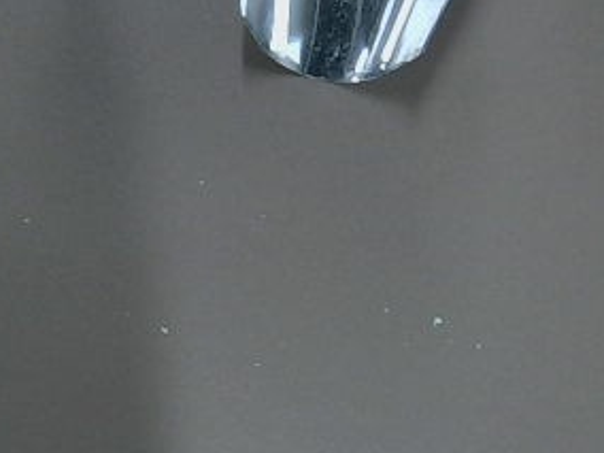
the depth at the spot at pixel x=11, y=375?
14.7 in
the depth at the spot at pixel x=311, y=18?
14.3 in
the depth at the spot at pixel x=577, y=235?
15.2 in
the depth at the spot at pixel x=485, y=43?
15.2 in
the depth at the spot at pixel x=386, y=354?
15.0 in
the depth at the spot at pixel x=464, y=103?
15.1 in
